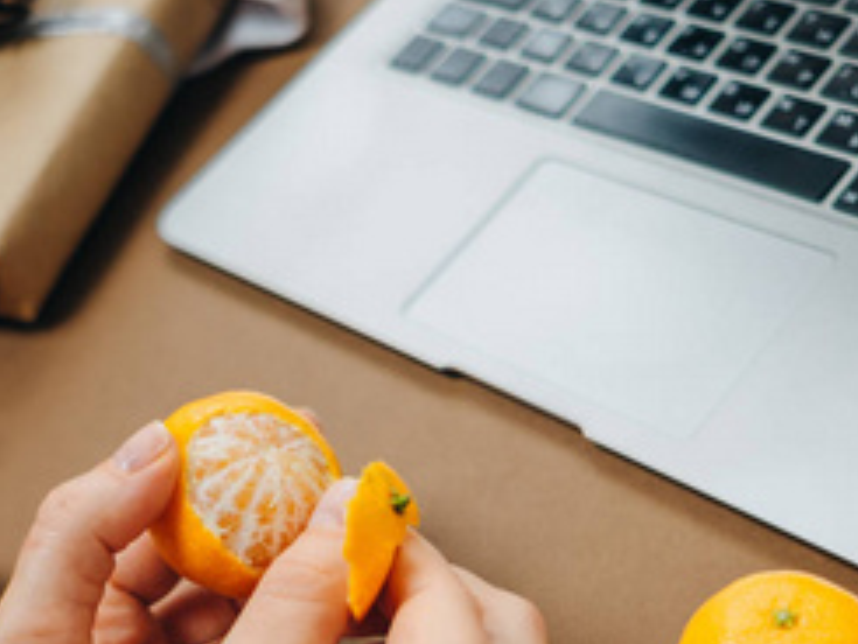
What does the laptop key located at (712, 145) measure lengthwise? A rough figure will do. Answer in a sentence. -> The object referred to as the laptop key located at (712, 145) is roughly 0.09 metres long.
